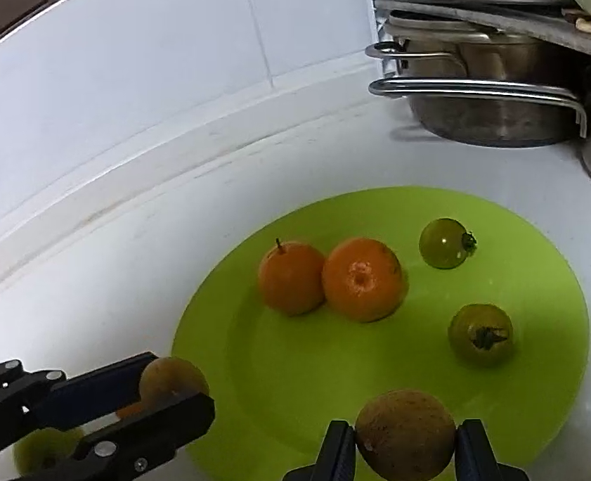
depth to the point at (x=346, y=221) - 28.9 centimetres
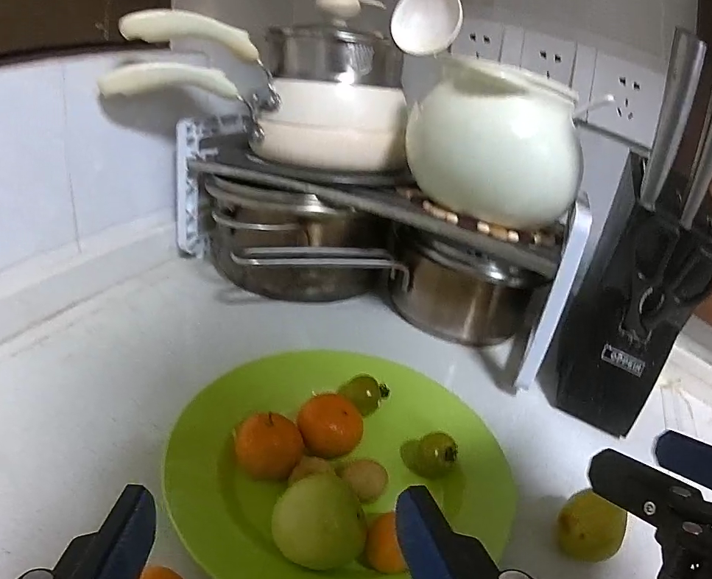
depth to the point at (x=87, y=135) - 36.8 centimetres
